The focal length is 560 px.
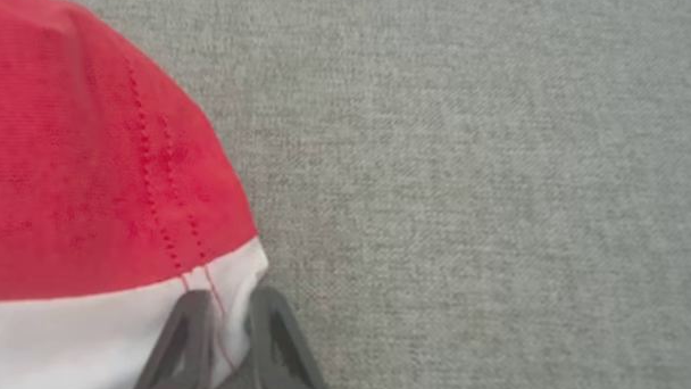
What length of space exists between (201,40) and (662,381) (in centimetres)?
11.9

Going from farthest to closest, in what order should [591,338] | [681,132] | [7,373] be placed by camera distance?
[681,132]
[591,338]
[7,373]

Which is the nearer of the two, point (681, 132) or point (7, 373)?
point (7, 373)

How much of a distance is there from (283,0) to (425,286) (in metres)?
0.081

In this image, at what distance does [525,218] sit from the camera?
0.120m

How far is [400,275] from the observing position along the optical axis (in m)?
0.109

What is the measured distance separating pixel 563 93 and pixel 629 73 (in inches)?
0.76

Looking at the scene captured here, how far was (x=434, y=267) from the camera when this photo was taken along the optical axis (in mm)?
111

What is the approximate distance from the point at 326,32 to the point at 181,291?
76 millimetres

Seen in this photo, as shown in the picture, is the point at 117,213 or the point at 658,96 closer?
the point at 117,213

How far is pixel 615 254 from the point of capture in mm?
119

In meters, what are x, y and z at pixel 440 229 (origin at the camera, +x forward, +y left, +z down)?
(0.116, -0.019, 0.007)

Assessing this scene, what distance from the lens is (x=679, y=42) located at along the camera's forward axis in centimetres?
15.7

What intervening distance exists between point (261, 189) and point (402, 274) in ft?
0.108

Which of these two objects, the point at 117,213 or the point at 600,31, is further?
the point at 600,31

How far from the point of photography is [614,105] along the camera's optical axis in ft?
0.464

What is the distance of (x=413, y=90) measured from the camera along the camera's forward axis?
0.443 feet

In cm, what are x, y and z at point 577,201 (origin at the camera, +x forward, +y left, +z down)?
(12.4, -4.7, 0.2)

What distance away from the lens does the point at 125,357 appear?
8.7cm

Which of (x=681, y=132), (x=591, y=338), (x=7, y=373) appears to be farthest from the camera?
(x=681, y=132)

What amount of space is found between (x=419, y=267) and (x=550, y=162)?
40 mm

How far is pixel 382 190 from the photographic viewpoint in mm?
119

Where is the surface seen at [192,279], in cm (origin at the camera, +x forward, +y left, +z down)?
(9.6, 2.7, 1.5)
